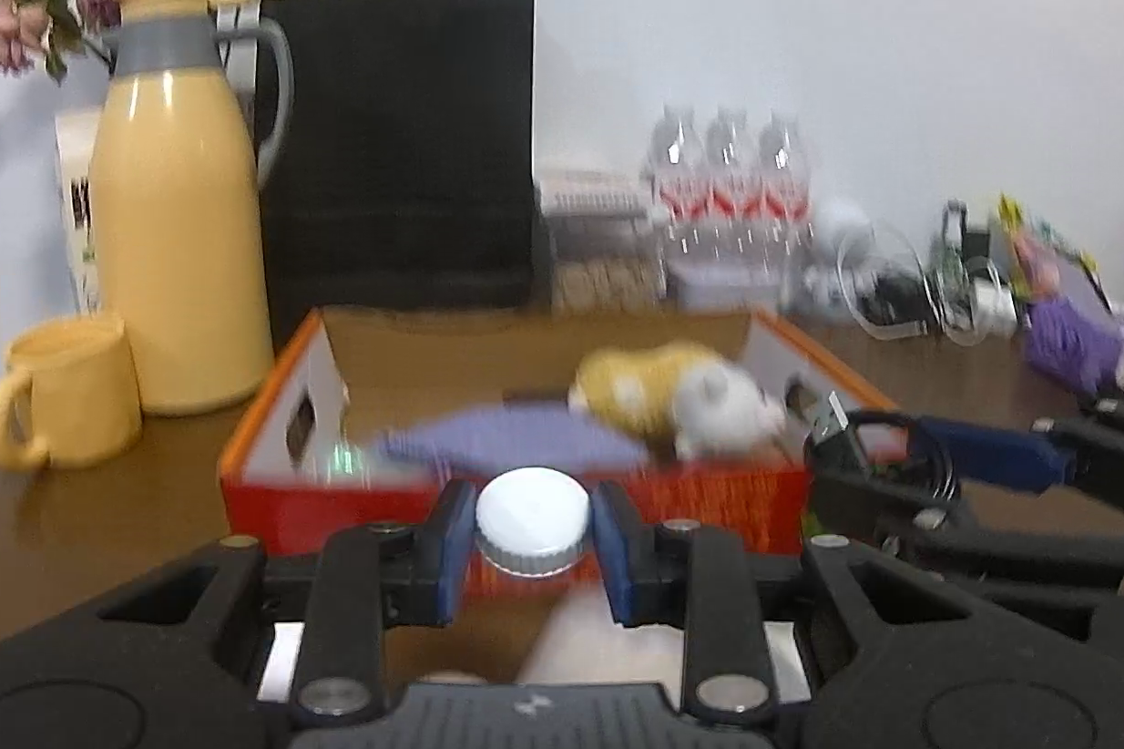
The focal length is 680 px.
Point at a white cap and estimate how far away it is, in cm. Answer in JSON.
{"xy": [532, 517], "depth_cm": 13.9}
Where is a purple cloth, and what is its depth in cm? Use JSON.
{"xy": [1078, 352], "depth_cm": 51.3}
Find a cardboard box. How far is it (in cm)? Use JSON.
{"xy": [360, 373], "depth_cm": 48.6}
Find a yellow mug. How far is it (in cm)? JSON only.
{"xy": [72, 394], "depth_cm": 37.0}
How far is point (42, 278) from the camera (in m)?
0.67
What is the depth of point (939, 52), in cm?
71.5
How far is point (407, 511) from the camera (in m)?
0.27
